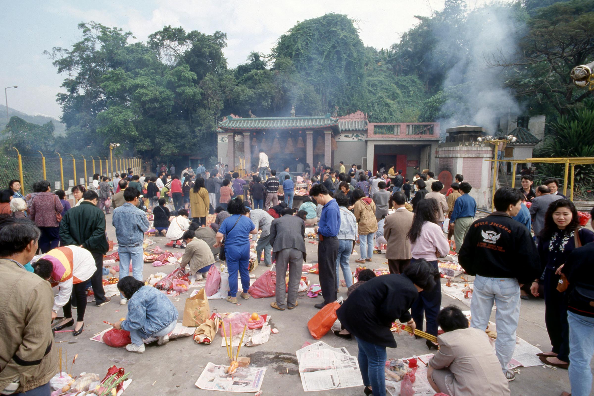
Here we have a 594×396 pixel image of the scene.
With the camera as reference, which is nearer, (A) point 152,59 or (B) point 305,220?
(B) point 305,220

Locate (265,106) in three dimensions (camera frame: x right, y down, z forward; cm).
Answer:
(-227, -667, 2558)

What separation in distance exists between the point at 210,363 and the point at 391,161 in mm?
19065

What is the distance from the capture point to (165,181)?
14.1m

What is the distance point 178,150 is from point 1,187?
54.6 feet

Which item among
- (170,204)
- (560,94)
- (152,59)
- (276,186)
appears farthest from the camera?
(152,59)

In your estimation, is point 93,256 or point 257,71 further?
point 257,71

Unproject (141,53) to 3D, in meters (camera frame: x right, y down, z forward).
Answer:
(-12.12, -11.27, 27.19)

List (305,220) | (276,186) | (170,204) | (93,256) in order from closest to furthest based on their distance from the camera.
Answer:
1. (93,256)
2. (305,220)
3. (276,186)
4. (170,204)

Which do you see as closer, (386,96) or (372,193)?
(372,193)

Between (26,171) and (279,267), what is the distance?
30.8 ft

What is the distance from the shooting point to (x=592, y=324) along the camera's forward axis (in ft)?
8.26

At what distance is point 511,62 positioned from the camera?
60.8 feet

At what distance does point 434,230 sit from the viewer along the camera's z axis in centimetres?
381

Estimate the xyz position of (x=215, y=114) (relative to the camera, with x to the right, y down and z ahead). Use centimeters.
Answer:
(-605, -618, 2602)

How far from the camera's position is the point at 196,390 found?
314cm

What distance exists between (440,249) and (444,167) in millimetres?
13574

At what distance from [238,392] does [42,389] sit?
1.61 metres

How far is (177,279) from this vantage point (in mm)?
5906

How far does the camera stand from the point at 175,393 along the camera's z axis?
10.2ft

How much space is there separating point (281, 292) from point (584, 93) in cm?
1889

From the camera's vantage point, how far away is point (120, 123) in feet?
77.4

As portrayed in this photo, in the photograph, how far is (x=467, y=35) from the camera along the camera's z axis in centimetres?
2714
